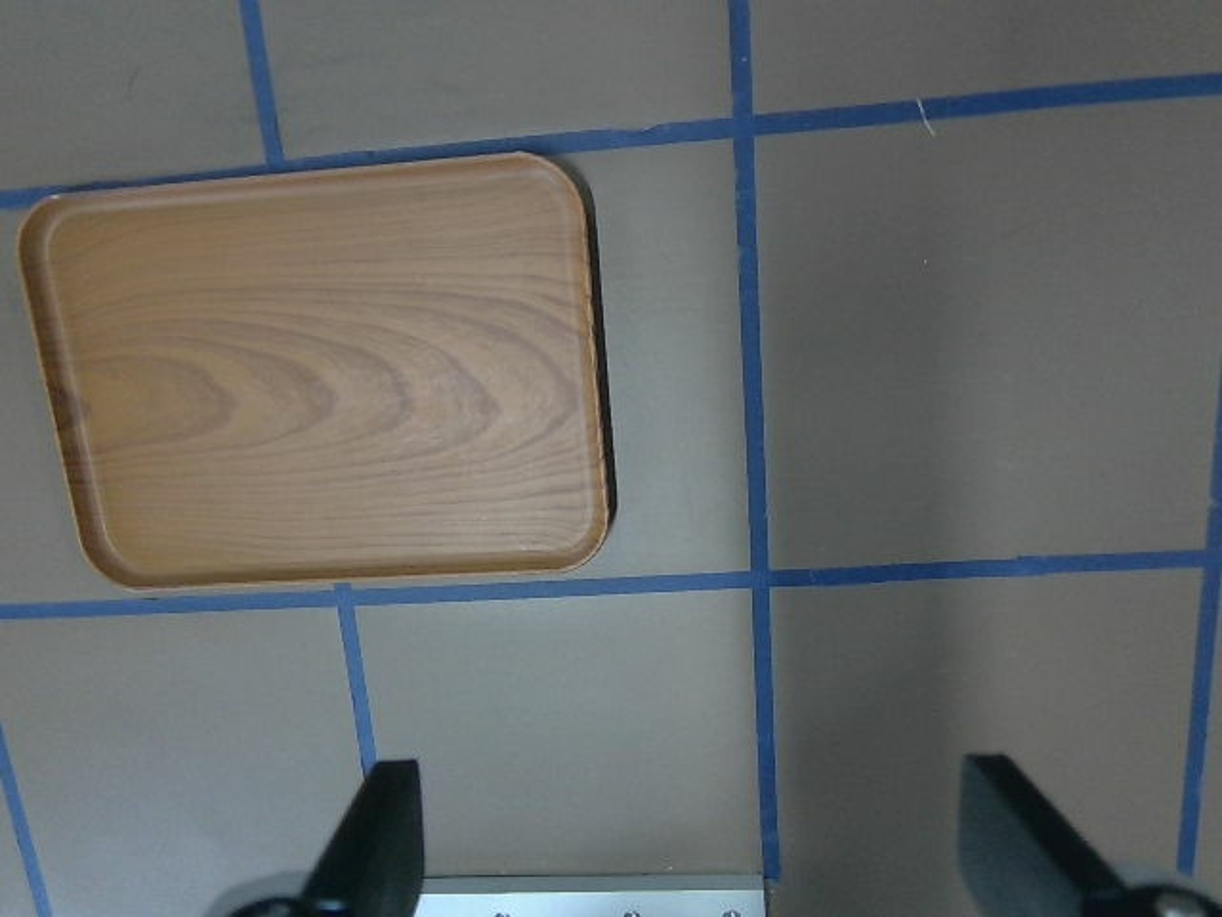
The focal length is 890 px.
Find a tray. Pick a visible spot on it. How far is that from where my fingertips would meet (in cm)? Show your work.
Where the fingertips would meet: pixel (684, 779), depth ~ 16.0 cm
Tray: pixel (316, 373), depth ~ 46.5 cm
Forward = object depth - fingertip depth = 46.5 - 16.0 = 30.5 cm
Right of the fingertips ~ -17.0 cm
Down from the fingertips ~ -10.4 cm
Straight-line distance = sqrt(forward**2 + right**2 + down**2) = sqrt(30.5**2 + (-17.0)**2 + (-10.4)**2) = 36.4 cm
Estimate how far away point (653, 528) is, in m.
0.490
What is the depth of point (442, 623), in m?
0.499
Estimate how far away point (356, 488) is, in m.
0.479
